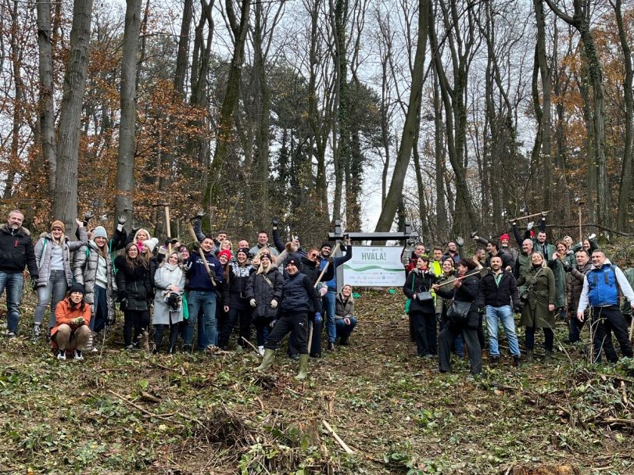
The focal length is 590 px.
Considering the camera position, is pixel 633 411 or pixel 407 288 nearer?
pixel 633 411

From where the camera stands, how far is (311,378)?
877 cm

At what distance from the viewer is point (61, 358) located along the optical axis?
819 cm

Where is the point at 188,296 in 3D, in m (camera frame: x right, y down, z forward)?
(-2.10, 0.97, 9.67)

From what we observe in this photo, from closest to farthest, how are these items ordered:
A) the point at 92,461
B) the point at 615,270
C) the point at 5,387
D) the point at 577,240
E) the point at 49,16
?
the point at 92,461
the point at 5,387
the point at 615,270
the point at 49,16
the point at 577,240

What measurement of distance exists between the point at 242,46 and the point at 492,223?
12746 mm

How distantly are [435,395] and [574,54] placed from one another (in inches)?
890

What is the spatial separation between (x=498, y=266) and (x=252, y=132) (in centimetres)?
1813

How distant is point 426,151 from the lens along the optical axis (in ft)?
116

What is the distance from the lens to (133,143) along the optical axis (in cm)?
1373

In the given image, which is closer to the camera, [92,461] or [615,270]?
[92,461]

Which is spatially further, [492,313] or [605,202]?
[605,202]

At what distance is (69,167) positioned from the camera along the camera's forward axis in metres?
10.7

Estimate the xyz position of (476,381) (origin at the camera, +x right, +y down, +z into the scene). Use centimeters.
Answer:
(233, 211, 865)

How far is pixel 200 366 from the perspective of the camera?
862cm

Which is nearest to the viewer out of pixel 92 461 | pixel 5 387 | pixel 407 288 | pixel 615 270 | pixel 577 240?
pixel 92 461

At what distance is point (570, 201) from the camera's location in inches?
1181

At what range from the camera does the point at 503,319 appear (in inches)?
375

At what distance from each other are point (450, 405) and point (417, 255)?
3948 millimetres

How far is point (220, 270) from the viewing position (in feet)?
32.5

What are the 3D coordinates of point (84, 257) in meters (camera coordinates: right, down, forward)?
(-3.56, 0.31, 9.06)

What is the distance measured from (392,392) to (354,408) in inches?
36.1

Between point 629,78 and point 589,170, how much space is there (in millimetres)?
4255
